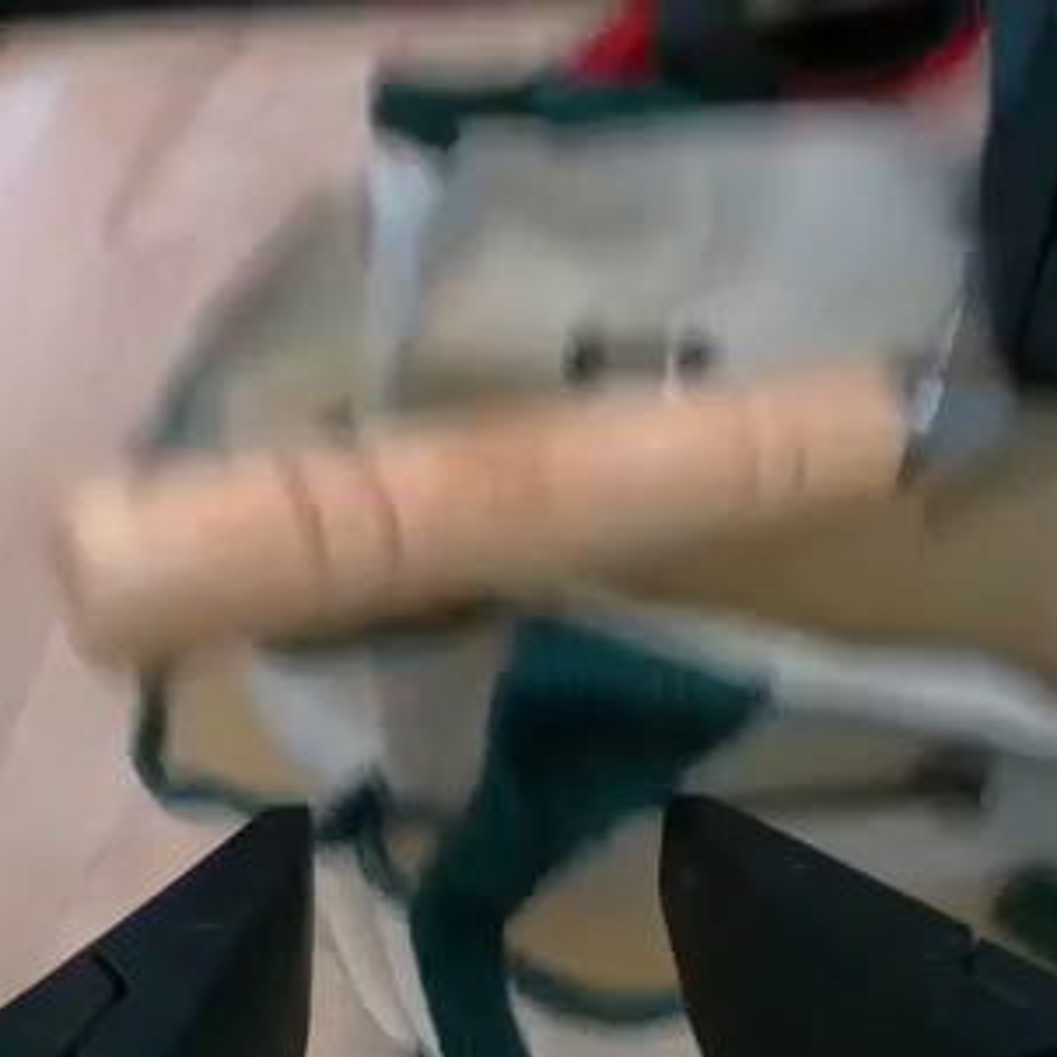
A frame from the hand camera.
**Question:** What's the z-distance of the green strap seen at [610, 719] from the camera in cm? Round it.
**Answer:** ~11 cm

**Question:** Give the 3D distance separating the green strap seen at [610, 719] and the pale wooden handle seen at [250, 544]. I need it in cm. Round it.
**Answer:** ~4 cm

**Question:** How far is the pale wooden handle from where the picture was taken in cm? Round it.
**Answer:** ~9 cm

